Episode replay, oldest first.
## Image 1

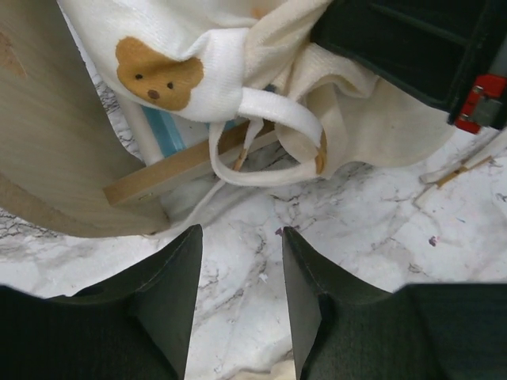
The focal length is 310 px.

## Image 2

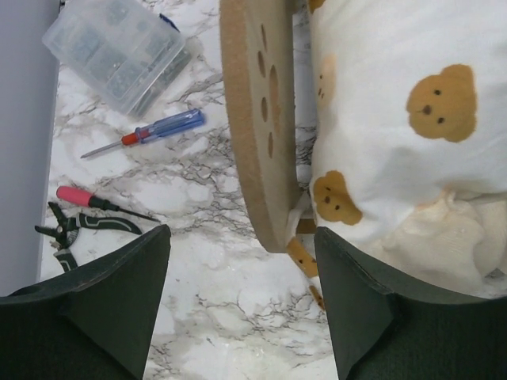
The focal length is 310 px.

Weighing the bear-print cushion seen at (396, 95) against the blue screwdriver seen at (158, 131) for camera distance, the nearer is the bear-print cushion.
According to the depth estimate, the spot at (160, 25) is 16.7 inches from the camera.
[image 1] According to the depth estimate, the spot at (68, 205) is 5.5 inches from the camera.
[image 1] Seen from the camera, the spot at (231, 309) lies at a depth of 11.7 inches.
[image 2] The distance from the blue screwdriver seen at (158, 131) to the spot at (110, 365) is 14.5 inches.
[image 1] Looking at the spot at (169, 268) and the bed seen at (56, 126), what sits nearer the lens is the spot at (169, 268).
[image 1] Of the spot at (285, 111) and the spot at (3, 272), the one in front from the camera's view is the spot at (285, 111).
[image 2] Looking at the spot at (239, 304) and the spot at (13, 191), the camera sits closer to the spot at (239, 304).
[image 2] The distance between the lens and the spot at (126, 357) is 3.9 inches.
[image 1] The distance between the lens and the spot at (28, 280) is 11.7 inches.
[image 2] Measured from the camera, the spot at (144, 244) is 4.6 inches away.
